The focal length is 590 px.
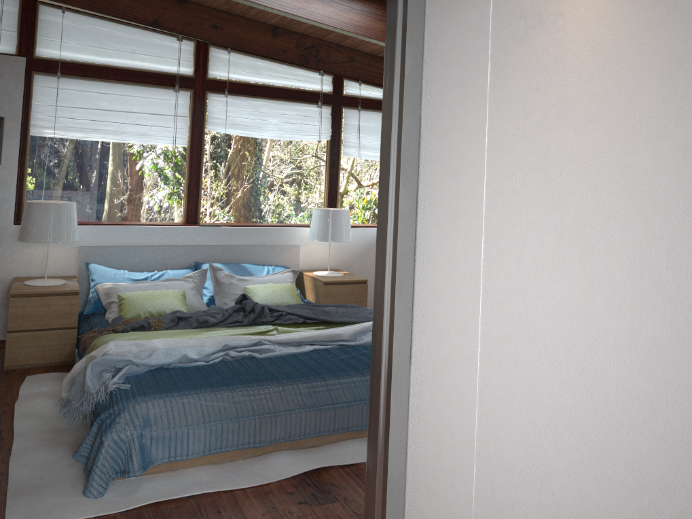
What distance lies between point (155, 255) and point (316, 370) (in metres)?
2.20

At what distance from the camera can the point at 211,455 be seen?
2.95m

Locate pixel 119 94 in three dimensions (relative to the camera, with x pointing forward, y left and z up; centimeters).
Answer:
(479, 190, 137)

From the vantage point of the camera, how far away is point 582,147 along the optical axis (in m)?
0.93

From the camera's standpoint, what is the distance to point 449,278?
126 cm

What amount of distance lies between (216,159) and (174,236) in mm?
779

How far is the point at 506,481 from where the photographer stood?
1.13m

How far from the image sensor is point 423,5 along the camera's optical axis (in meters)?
1.29

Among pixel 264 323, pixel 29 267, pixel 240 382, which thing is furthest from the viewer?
pixel 29 267

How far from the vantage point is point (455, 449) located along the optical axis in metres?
1.26

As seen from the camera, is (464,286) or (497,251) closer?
(497,251)

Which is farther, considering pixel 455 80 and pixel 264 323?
pixel 264 323

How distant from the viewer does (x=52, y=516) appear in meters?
2.49

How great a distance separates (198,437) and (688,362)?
245cm

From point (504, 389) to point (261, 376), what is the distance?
232 cm

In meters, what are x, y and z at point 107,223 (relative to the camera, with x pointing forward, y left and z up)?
(4.90, 1.96, 0.30)

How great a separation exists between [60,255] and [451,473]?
167 inches

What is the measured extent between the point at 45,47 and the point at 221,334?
2.77m

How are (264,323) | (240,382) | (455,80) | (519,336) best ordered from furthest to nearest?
(264,323), (240,382), (455,80), (519,336)

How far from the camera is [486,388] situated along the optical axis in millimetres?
1170

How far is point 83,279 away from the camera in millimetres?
4771

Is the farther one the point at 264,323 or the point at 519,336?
the point at 264,323

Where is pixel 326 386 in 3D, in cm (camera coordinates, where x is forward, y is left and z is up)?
(328, 10, -65)
